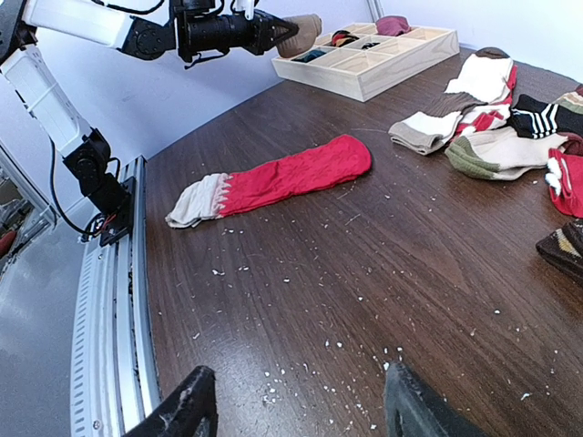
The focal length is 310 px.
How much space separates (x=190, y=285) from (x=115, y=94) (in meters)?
0.531

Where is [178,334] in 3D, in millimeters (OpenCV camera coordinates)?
(-114, 116, 274)

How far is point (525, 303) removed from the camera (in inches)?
7.04

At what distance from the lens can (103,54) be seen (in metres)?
0.524

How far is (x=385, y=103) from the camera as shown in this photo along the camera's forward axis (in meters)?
0.444

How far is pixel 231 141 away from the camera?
532 millimetres

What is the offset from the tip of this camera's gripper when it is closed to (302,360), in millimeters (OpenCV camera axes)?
(4, 55, 127)

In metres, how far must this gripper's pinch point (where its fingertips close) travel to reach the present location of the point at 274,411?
0.136

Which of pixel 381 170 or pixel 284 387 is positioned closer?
pixel 284 387

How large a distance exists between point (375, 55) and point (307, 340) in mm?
491

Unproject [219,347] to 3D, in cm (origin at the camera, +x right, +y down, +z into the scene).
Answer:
(-6.7, 11.6, 25.0)

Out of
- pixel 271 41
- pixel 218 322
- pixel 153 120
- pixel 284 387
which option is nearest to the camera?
pixel 284 387

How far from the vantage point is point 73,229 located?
1.808 ft

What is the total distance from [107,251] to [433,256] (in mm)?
451

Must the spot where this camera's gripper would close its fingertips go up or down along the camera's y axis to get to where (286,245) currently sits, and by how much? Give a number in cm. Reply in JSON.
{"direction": "up", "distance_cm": 2.5}

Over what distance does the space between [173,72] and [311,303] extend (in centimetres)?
61.2

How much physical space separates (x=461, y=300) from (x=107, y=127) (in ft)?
2.452

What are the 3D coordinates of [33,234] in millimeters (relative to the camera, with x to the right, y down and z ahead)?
(-756, 53, 668)

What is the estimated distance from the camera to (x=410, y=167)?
1.063 feet

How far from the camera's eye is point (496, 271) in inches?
8.12

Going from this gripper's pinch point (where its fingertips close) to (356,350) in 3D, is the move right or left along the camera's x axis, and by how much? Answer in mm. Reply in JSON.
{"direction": "right", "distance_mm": 43}

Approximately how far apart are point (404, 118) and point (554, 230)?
0.253m

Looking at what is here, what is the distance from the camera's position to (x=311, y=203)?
0.341m

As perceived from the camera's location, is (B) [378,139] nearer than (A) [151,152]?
Yes

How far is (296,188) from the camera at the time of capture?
35.5 cm

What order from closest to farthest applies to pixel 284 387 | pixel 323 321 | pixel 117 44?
pixel 284 387, pixel 323 321, pixel 117 44

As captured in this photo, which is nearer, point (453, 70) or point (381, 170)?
point (381, 170)
